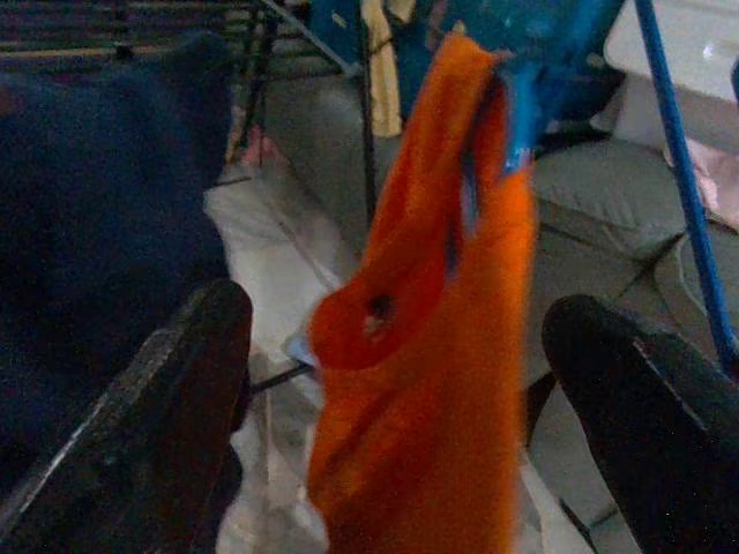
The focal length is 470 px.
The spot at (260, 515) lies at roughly 79 cm from the camera.
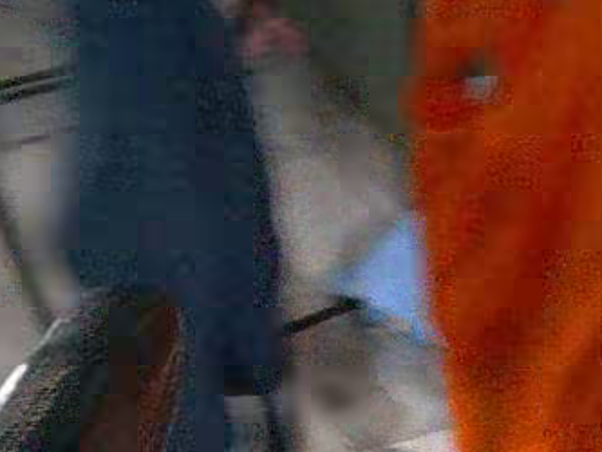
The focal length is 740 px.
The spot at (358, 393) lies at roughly 100 cm from the camera.
